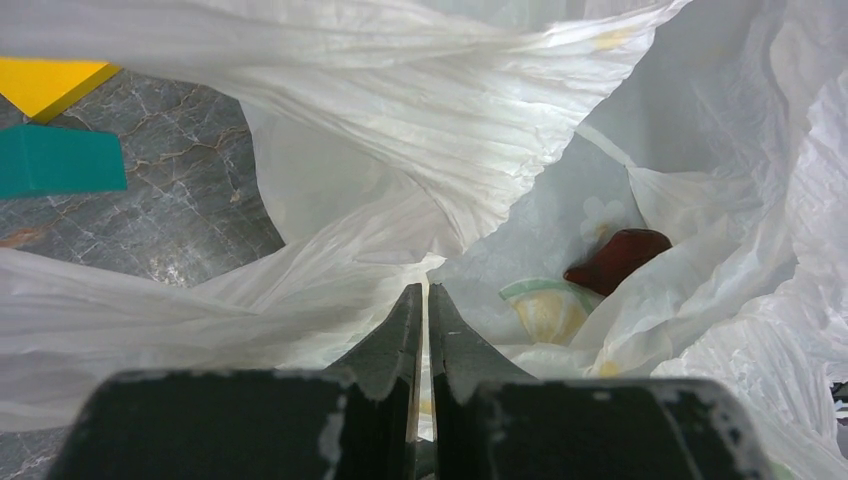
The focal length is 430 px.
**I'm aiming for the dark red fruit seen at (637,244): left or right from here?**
right

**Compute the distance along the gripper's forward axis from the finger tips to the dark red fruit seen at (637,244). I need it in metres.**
0.089 metres

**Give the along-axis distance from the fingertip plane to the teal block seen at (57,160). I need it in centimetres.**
5.4 centimetres

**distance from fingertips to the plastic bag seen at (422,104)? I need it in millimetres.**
75 millimetres

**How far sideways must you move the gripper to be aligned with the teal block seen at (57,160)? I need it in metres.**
0.147 metres left

